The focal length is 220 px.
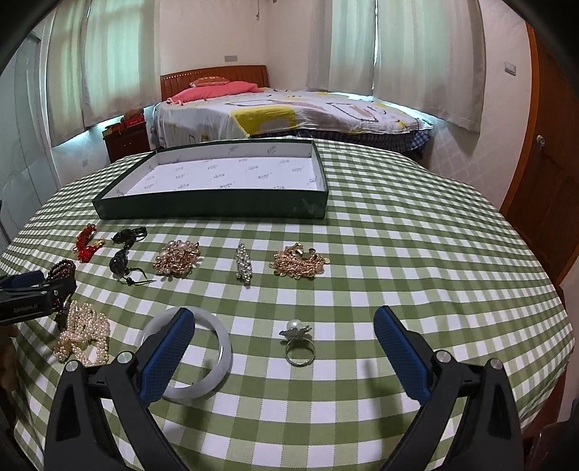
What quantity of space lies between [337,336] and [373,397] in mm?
51

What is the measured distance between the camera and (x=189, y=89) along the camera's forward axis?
164.2 centimetres

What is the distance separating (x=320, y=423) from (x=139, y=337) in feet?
0.452

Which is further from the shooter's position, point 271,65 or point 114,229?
point 271,65

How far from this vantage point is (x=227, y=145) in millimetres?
378

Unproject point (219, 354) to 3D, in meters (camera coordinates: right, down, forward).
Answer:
(-0.040, 0.066, 0.124)

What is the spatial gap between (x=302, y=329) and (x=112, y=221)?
29.6 cm

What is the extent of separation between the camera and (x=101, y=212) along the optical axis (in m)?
0.241

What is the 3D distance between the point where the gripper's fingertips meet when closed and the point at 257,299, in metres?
0.040

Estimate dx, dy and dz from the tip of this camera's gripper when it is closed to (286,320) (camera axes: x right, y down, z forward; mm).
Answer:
(2, 14, 21)

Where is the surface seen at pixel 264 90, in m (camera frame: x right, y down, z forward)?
(-0.201, -1.773, 2.018)

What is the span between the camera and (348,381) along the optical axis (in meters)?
0.115

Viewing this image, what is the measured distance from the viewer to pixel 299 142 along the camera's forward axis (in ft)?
1.216

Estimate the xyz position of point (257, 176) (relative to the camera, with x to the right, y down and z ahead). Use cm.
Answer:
(-3.9, -11.1, 32.4)

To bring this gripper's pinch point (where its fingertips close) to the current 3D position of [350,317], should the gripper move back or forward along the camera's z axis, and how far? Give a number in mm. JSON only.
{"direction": "forward", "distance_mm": 22}

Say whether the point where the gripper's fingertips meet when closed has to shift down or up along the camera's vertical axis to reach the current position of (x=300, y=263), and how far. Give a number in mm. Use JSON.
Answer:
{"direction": "up", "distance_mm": 24}

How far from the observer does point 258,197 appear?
223 mm

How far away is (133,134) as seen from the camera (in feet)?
5.078

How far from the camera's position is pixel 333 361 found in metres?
0.127

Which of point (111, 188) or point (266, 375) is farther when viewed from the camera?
point (111, 188)

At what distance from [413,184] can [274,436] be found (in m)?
0.404

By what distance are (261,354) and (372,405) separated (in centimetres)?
7.9

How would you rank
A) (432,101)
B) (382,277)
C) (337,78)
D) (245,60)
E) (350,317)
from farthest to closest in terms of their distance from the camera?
(245,60) > (337,78) > (432,101) > (382,277) > (350,317)

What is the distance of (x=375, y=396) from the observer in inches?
4.13

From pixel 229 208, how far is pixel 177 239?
0.066 m

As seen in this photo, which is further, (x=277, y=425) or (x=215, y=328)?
(x=215, y=328)

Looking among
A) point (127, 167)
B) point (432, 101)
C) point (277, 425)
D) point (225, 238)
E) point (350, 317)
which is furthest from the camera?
point (432, 101)
